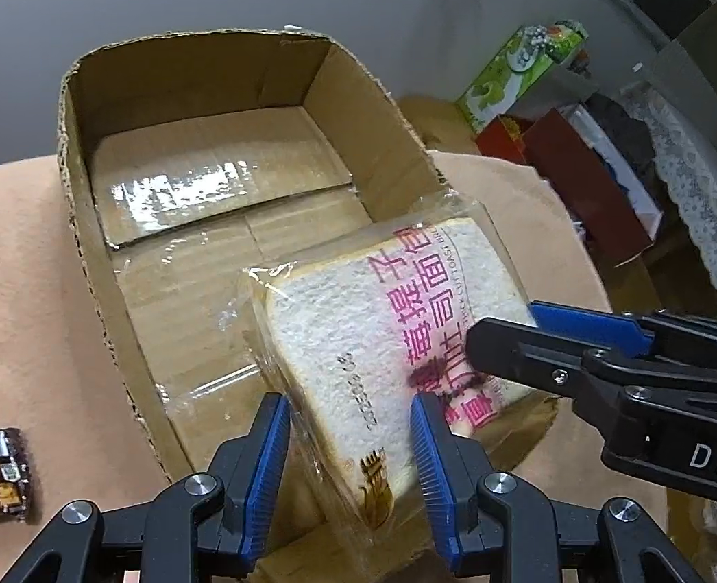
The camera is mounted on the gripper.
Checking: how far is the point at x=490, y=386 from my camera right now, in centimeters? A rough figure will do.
The camera is 15 cm from the point at x=490, y=386.
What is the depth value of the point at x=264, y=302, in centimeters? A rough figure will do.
It's 12 cm away.
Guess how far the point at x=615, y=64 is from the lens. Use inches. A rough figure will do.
31 in.
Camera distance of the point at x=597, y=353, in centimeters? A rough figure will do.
Approximately 11 cm.
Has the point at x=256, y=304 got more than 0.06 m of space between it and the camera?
yes
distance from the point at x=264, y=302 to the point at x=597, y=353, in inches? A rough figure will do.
About 4 in apart.
